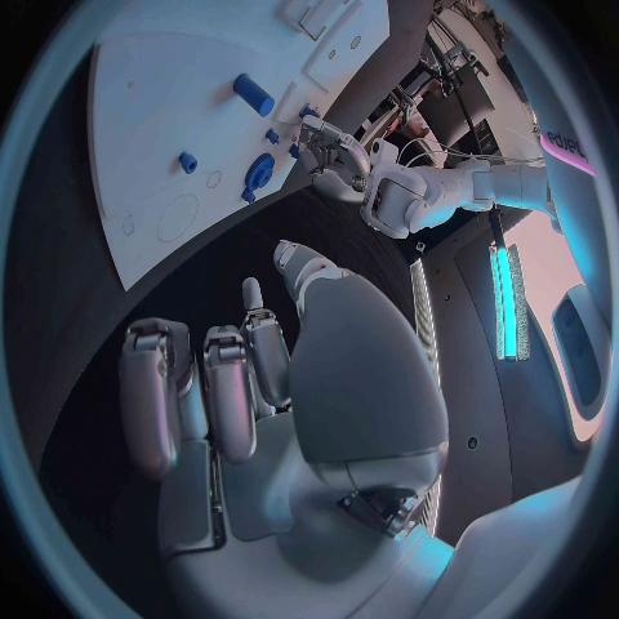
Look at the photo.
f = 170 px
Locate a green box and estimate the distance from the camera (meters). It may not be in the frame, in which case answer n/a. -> n/a
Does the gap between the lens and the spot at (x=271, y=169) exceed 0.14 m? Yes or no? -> Yes.
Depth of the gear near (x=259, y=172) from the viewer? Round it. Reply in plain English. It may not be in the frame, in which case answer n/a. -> 0.26 m, roughly.
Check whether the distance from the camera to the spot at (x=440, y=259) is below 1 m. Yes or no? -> No.
